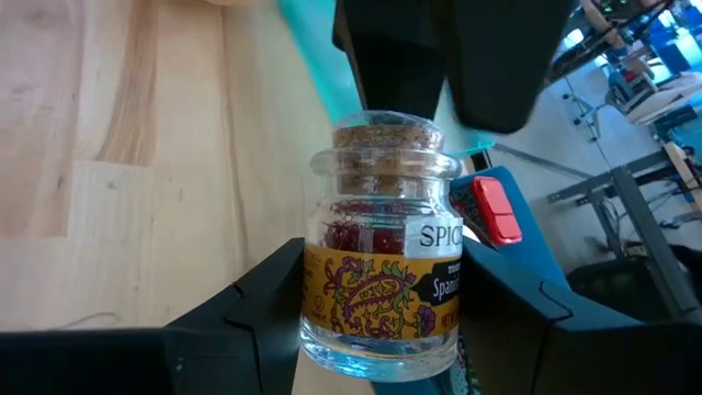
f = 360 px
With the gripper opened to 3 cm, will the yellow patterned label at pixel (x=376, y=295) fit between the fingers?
Yes.

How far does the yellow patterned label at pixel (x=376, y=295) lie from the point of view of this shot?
~8 cm.

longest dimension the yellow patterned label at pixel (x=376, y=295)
~4 cm.

